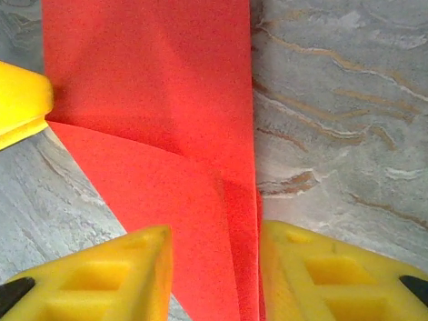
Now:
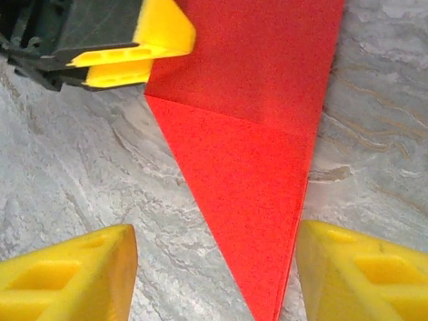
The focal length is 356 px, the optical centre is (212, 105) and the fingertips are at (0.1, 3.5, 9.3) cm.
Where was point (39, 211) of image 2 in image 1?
[7, 250]
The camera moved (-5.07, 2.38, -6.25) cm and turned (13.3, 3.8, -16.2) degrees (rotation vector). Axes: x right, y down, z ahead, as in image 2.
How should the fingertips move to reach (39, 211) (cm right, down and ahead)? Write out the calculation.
In image 1: (7, 250)
Lens distortion: small
With the camera's turn undone = (7, 250) rotated by (-13.3, -3.8, 16.2) degrees = (-103, 286)
Shift in x = -103 - 39 = -142 px
Pixels from centre = -103 - 212 = -315 px
Depth = (focal length × move right - pixels from centre × move ahead) / shift = (356 × (-5.07) - (-315) × (-6.25)) / (-142) = (-1804.92 - 1968.75) / (-142) = -3773.67 / (-142) = 26.6 cm
Right of the camera = (x - centre x) × depth / focal length = (39 - 212) × 26.6 / 356 = -12.9 cm
Down from the camera = (y - centre y) × depth / focal length = (211 - 105) × 26.6 / 356 = 7.9 cm
Offset = (right, down, depth) - fingertips = (-12.9, 7.9, 26.6) - (0.1, 3.5, 9.3) = (-13.0, 4.4, 17.3) cm
Would closing now pinch that exact spot? no
